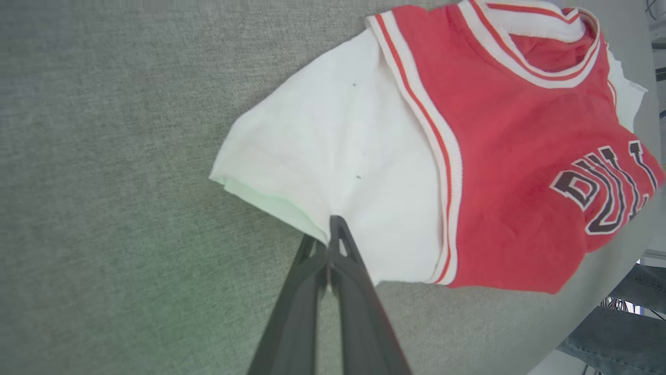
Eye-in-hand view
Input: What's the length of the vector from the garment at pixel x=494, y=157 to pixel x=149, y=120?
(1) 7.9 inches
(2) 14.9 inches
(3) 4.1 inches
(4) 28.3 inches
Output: 1
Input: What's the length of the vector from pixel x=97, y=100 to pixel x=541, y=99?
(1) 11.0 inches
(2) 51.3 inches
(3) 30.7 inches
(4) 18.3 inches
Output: 1
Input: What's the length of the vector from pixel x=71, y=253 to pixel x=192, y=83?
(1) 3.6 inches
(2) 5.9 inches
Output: 1
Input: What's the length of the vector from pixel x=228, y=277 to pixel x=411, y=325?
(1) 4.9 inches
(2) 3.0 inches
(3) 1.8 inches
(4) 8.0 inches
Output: 1
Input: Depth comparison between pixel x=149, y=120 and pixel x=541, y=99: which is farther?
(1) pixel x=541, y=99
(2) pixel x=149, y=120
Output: 1
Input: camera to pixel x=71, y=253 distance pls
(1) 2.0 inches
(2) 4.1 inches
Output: 2
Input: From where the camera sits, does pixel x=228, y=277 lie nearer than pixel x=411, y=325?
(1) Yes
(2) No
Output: 1
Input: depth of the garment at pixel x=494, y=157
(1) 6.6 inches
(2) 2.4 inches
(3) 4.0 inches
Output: 1
